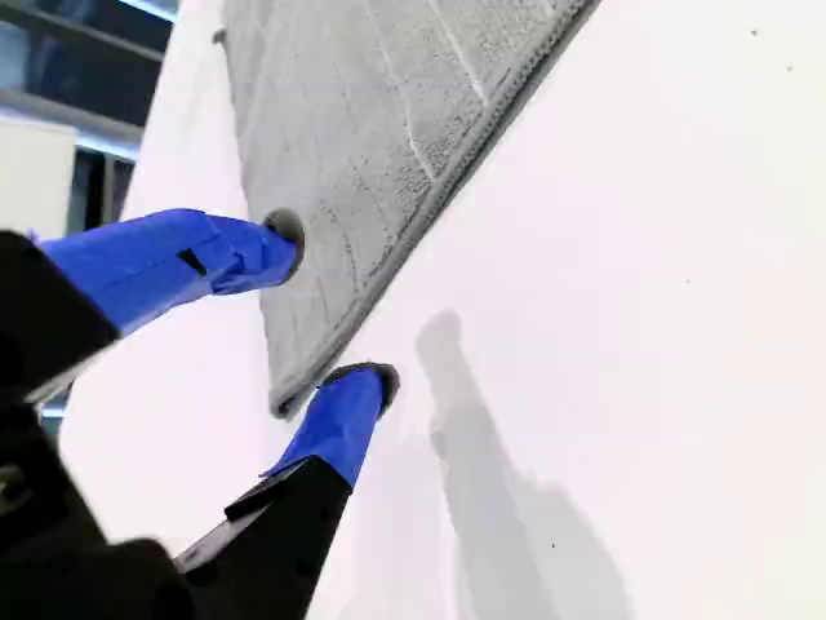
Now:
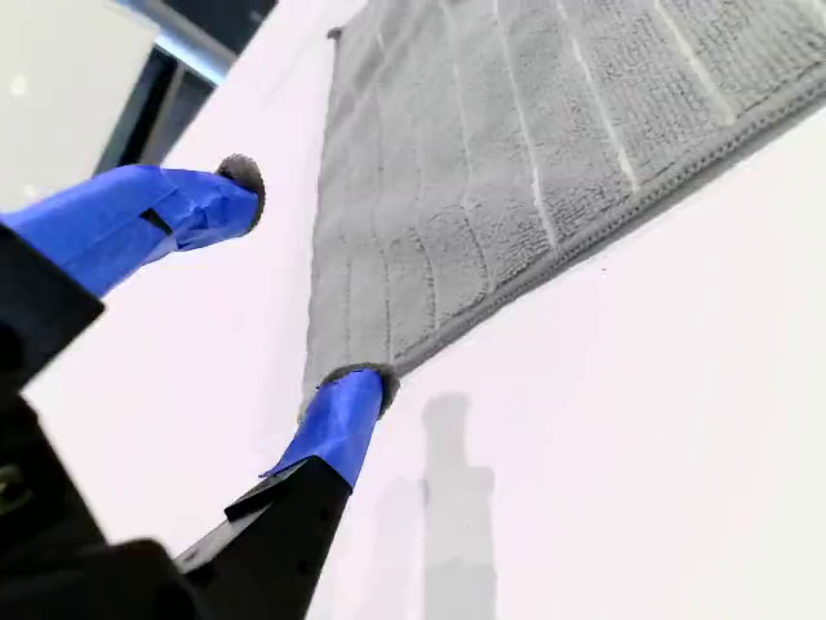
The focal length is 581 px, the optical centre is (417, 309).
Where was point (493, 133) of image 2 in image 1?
[368, 78]
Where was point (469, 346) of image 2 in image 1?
[396, 287]
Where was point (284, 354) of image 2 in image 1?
[249, 361]
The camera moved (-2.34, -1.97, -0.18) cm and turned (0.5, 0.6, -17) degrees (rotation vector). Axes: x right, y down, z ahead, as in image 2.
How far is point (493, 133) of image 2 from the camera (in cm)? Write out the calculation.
Same point in image 1: (368, 78)
Lens distortion: small
Corrected for the turn = (368, 78) rotated by (-0.5, -0.6, 17) degrees = (431, 79)
Parallax in x = 431 - 493 = -62 px
Pixels from centre = 431 - 417 = 14 px
Depth = (focal length × move right - pixels from centre × move ahead) / parallax = (581 × (-2.34) - 14 × (-0.18)) / (-62) = (-1359.54 - (-2.52)) / (-62) = -1357.02 / (-62) = 21.9 cm
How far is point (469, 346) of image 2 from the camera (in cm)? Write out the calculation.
Same point in image 1: (396, 287)
Lens distortion: small
Corrected for the turn = (396, 287) rotated by (-0.5, -0.6, 17) degrees = (397, 286)
Parallax in x = 397 - 469 = -72 px
Pixels from centre = 397 - 417 = -20 px
Depth = (focal length × move right - pixels from centre × move ahead) / parallax = (581 × (-2.34) - (-20) × (-0.18)) / (-72) = (-1359.54 - 3.6) / (-72) = -1363.14 / (-72) = 18.9 cm
